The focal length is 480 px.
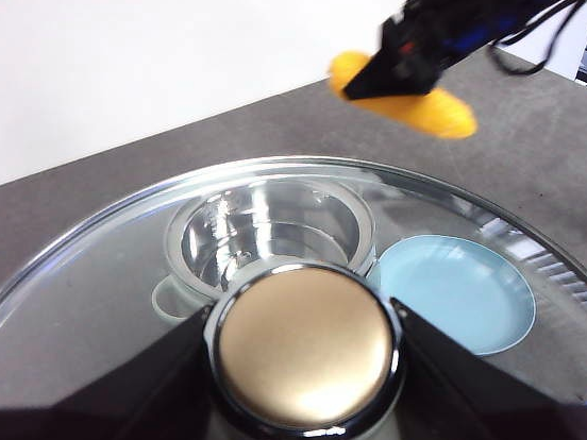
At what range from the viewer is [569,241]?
68.0cm

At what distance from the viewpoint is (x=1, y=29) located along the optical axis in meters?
0.703

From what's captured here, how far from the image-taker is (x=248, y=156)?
0.862m

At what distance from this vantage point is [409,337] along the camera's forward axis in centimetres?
10.5

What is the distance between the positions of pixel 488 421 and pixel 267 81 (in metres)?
0.984

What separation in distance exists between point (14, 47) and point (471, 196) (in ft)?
2.462

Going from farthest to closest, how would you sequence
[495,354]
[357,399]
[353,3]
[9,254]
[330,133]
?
[353,3] → [330,133] → [9,254] → [495,354] → [357,399]

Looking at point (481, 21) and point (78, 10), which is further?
point (78, 10)

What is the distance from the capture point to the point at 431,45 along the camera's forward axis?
0.385 m

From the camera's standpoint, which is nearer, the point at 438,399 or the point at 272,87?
the point at 438,399

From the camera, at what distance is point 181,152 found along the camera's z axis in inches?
34.55

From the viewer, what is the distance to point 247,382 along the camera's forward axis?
3.52 inches

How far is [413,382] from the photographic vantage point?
10.2 centimetres

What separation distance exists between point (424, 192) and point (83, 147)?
79.4 cm

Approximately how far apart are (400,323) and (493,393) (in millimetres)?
31

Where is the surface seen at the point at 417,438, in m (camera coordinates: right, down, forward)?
(0.026, 0.046, 0.102)

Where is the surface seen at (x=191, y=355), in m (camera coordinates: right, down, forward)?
(-0.021, 0.028, 0.101)

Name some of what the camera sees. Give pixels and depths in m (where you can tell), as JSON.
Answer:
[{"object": "glass lid", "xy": [115, 271]}, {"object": "steamer", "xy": [265, 232]}, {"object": "light-blue plate", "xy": [455, 291], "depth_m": 0.617}]
